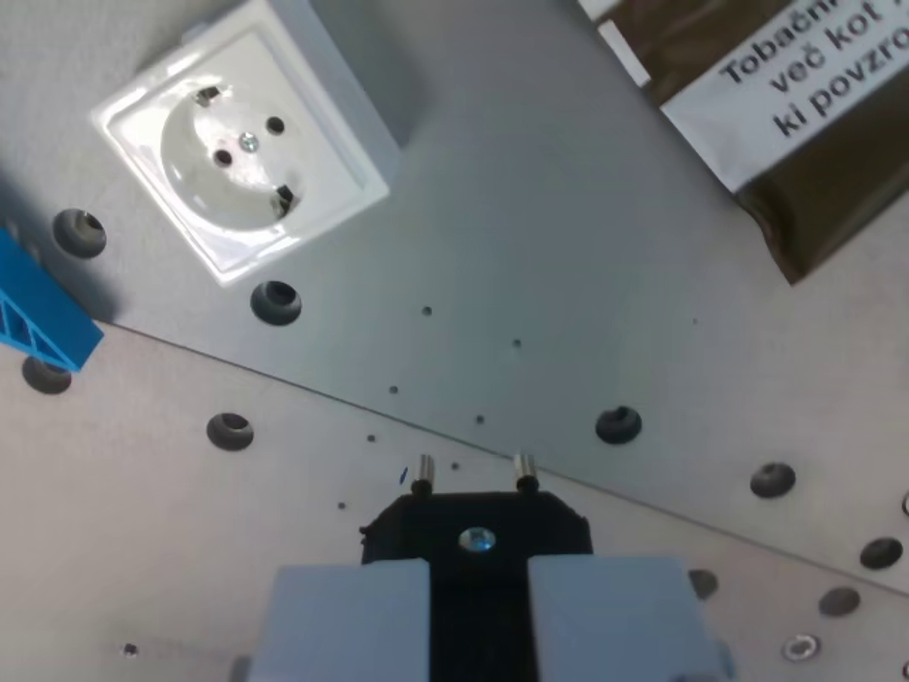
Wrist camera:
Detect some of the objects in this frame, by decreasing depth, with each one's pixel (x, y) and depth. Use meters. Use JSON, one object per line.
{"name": "blue plastic part", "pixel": [39, 318], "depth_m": 0.281}
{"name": "brown tobacco pouch", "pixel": [800, 108], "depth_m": 0.264}
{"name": "white power socket", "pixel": [256, 138], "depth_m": 0.249}

